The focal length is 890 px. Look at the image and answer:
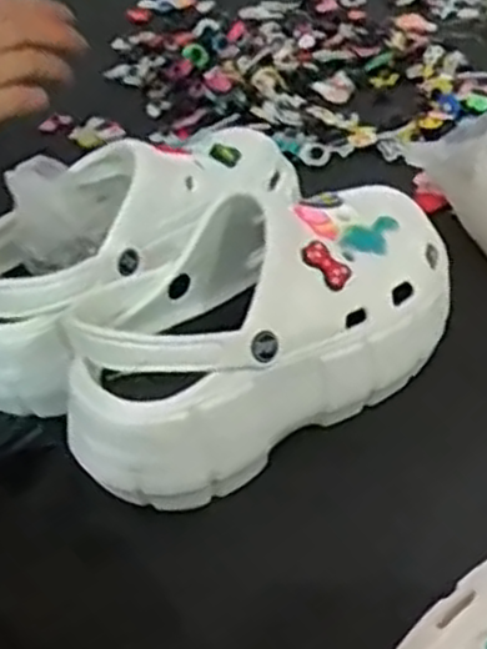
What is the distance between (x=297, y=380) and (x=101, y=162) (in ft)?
0.603

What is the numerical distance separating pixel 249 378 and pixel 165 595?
0.927 metres

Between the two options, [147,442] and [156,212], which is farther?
[156,212]

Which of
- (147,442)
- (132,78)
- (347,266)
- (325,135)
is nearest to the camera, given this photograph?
(147,442)

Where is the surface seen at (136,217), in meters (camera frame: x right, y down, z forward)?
(-0.058, -0.058, 0.513)

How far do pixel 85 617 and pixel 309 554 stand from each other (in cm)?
33.0

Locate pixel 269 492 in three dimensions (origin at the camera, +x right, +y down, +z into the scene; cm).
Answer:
(3.6, 23.7, 125.2)

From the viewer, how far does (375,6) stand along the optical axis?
99.3 cm

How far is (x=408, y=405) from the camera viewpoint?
1.197 m

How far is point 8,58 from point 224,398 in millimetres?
307

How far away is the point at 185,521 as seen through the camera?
1285mm

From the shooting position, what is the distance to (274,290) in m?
0.443

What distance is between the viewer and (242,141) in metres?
0.586

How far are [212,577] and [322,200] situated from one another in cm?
88.0

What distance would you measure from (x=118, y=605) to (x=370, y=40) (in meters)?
0.840

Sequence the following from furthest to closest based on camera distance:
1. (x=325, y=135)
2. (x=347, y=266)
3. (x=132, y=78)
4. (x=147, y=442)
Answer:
(x=132, y=78), (x=325, y=135), (x=347, y=266), (x=147, y=442)

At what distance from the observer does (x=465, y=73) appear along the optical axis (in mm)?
805

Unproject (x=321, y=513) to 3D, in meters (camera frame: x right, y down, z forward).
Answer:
(0.112, 0.272, 1.265)

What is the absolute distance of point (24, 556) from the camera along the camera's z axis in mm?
1261

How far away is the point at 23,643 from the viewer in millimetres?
1274

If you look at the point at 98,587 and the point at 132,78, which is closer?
the point at 132,78

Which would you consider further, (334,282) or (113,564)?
(113,564)

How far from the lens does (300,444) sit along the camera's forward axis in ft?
4.029
